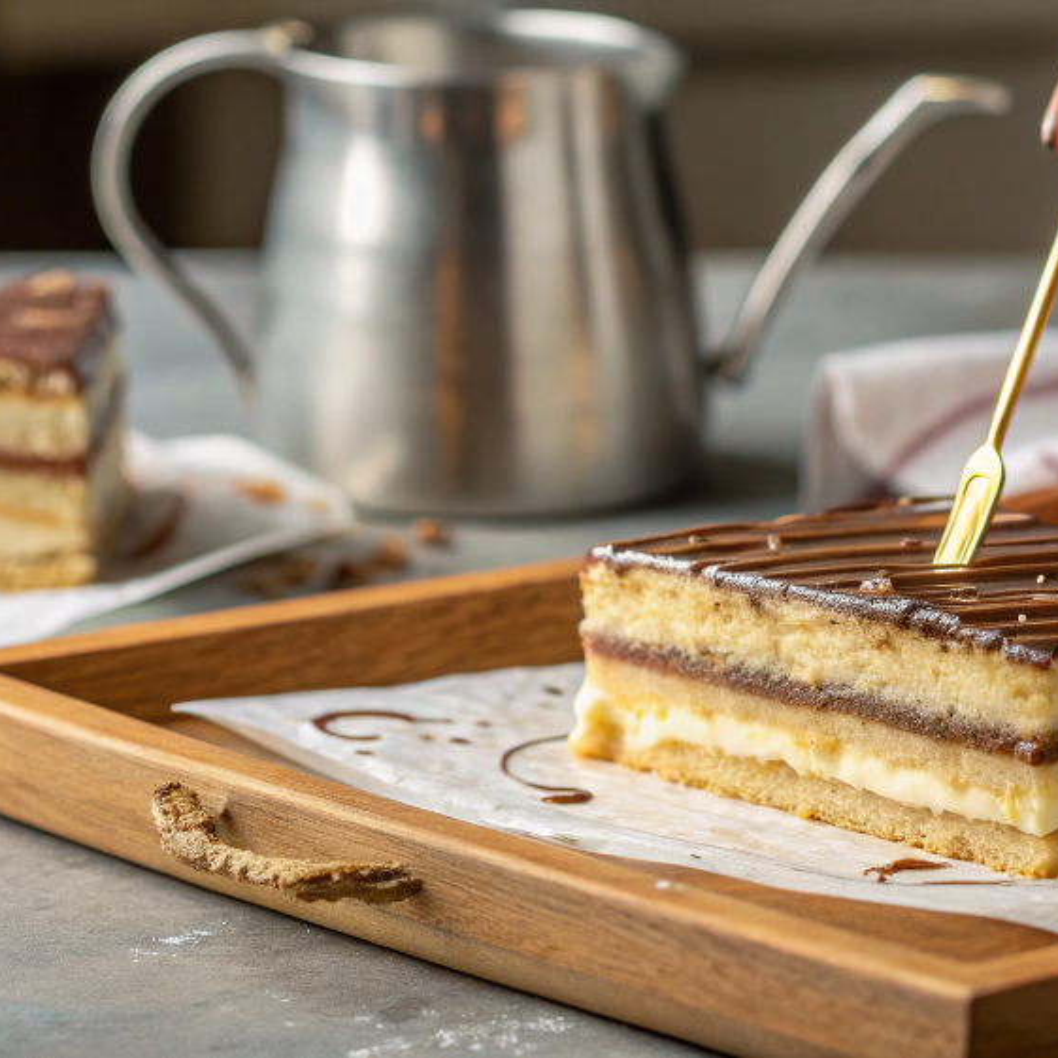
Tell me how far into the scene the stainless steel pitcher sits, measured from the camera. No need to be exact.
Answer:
70cm
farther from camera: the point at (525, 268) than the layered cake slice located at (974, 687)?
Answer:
yes
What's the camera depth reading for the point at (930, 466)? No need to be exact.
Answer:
73cm
